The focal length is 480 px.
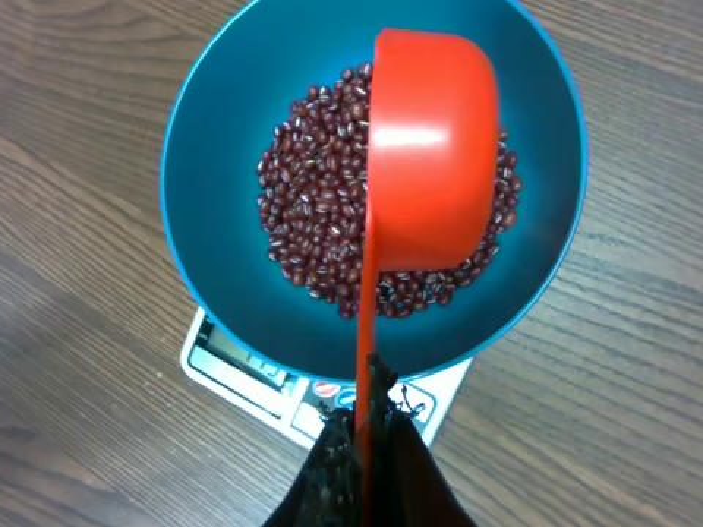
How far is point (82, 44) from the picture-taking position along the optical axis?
0.345 m

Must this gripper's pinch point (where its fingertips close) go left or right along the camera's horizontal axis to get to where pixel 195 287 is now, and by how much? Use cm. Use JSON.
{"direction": "left", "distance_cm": 6.8}

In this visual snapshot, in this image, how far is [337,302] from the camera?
23.7 cm

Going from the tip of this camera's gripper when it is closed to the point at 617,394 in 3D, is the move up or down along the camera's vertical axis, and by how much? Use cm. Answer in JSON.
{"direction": "down", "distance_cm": 3.5}

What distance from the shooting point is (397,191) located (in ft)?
0.337

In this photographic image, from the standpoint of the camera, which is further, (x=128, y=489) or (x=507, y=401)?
(x=128, y=489)

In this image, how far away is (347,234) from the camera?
0.736ft

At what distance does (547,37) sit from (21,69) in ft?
1.208

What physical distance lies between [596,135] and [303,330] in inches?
7.54

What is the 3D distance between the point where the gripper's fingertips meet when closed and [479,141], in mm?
66

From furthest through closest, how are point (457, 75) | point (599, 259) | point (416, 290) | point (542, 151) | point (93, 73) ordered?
point (93, 73) > point (599, 259) > point (416, 290) > point (542, 151) > point (457, 75)

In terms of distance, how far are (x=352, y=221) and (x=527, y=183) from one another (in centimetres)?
8.2

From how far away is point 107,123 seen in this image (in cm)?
33.4

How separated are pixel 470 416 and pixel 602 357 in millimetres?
78

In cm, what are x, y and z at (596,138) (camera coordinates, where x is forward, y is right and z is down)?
(25.4, 13.7, -7.0)

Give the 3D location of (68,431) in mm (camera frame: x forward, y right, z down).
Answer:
(323, -186, 110)

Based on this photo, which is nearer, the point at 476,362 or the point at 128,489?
the point at 476,362

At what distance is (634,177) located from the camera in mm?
248

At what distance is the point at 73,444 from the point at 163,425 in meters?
0.067

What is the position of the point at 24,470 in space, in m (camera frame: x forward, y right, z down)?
(0.330, -0.217, 0.138)

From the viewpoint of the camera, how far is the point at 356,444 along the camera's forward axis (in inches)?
3.02

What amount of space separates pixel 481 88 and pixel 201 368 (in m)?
0.237

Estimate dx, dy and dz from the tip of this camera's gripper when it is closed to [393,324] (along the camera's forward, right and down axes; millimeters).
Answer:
(132, 14, -5)

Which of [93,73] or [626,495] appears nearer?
[626,495]

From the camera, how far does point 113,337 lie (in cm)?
32.0

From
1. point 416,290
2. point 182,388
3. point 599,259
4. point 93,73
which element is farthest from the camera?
point 93,73

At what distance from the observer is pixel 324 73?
0.238m
